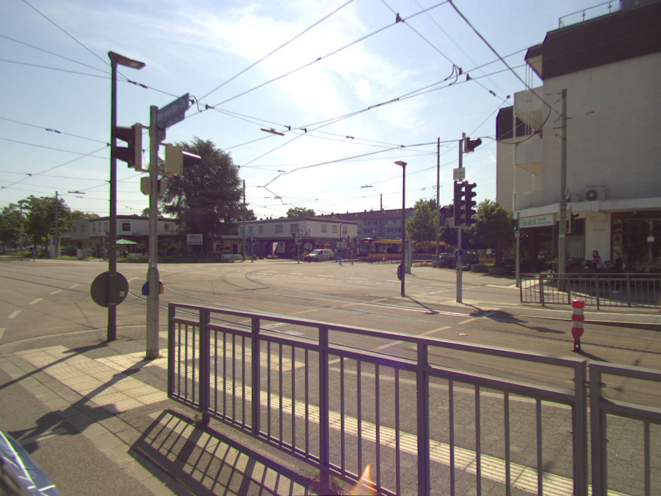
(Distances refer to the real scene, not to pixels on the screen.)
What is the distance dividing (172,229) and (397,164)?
7076cm

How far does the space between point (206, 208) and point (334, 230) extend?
24.4 m

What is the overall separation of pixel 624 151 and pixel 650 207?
11.2ft

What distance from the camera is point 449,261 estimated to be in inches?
1388

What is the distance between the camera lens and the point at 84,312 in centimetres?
1036

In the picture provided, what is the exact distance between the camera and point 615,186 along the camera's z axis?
1863 cm

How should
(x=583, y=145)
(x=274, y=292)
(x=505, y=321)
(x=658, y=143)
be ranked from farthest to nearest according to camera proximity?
(x=583, y=145) > (x=658, y=143) > (x=274, y=292) > (x=505, y=321)

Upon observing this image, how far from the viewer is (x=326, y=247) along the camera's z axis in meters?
74.3

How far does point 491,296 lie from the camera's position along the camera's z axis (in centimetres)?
1560

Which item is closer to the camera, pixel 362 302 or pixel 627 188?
pixel 362 302

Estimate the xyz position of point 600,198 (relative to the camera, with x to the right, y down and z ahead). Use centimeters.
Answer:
(1238, -222, 1860)

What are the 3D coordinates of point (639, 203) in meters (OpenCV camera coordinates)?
(12.71, -1.78, 16.65)

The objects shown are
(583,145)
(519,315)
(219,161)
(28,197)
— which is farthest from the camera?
(28,197)

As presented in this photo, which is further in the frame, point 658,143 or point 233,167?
point 233,167

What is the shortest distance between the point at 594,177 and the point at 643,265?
5332mm

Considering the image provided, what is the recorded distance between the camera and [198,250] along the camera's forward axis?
6611 cm

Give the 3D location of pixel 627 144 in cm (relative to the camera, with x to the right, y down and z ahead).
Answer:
(1349, -455, 1839)

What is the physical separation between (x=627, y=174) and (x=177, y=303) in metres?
19.6

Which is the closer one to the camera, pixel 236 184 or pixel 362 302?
pixel 362 302

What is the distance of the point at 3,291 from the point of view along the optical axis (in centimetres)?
1531

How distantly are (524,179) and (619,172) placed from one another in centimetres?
1237

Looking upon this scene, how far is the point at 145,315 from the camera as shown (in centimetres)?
994

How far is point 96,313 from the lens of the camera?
399 inches
